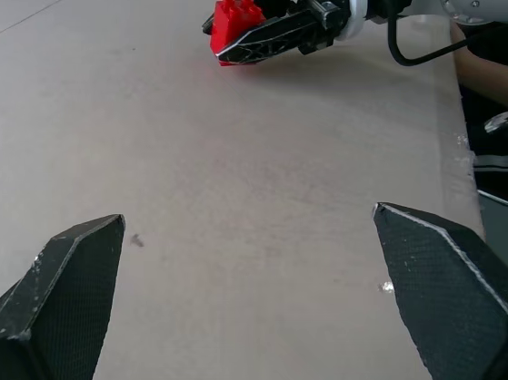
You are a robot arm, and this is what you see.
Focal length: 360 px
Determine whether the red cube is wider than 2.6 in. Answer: No
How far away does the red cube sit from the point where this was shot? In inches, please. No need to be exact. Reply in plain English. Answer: Its depth is about 10 in.
